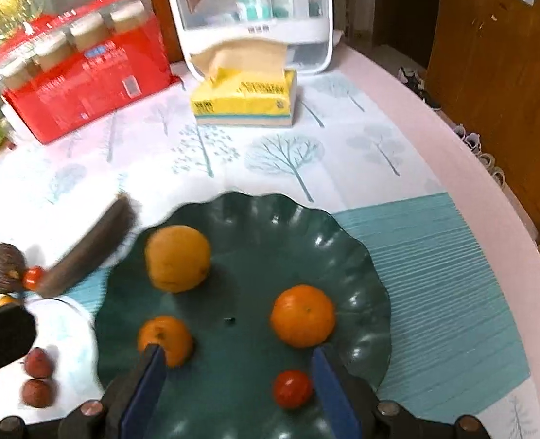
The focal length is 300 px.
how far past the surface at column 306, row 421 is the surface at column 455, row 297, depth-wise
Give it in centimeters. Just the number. 6.6
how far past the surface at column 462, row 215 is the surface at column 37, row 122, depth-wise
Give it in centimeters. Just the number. 9.6
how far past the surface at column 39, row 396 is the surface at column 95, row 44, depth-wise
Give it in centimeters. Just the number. 18.7
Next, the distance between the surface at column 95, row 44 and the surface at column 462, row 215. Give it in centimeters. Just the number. 56.0
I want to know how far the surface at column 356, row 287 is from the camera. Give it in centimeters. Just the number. 22.6
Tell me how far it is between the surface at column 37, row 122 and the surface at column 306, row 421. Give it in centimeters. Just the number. 58.4
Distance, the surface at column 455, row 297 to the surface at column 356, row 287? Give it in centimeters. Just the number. 10.9
